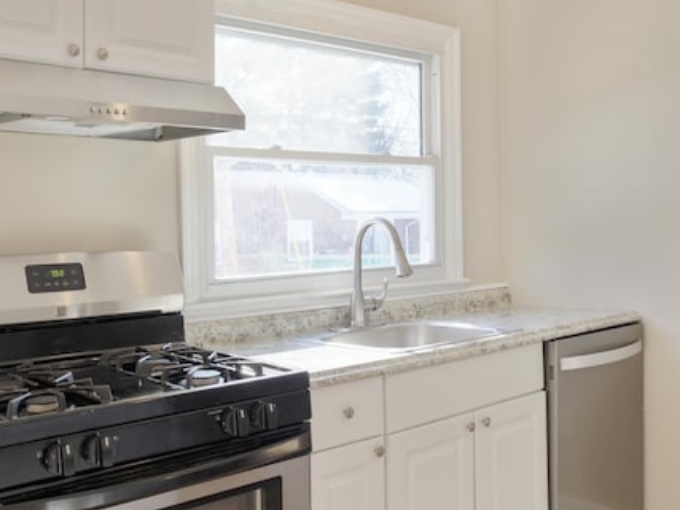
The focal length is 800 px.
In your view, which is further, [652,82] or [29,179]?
[652,82]

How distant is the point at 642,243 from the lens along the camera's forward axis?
3.08 m

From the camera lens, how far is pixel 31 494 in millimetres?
1434

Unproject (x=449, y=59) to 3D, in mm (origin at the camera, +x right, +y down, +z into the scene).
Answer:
(459, -815, 3298)

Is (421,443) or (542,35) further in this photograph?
(542,35)

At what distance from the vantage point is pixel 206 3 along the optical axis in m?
2.07

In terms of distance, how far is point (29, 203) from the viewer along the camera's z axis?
210cm

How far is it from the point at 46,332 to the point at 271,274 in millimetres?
888

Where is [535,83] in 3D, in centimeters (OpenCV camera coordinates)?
(84, -73, 339)

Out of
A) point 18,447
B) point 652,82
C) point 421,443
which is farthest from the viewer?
point 652,82

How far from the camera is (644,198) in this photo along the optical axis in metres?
3.07

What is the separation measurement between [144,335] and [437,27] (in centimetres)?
179

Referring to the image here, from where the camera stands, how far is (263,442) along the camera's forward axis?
5.90 feet

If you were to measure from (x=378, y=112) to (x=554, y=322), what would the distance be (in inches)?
41.4

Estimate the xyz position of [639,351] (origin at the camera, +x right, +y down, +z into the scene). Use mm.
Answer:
(1142, 366, 3056)

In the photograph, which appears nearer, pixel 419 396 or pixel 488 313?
pixel 419 396

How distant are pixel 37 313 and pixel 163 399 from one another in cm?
57

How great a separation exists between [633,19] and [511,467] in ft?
5.77

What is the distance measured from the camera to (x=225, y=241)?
2.63 meters

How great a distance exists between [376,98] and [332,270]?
727mm

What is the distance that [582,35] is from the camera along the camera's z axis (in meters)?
3.22

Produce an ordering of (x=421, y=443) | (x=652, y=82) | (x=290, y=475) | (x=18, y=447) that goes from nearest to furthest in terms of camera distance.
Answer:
(x=18, y=447) → (x=290, y=475) → (x=421, y=443) → (x=652, y=82)

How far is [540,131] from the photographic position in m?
3.39
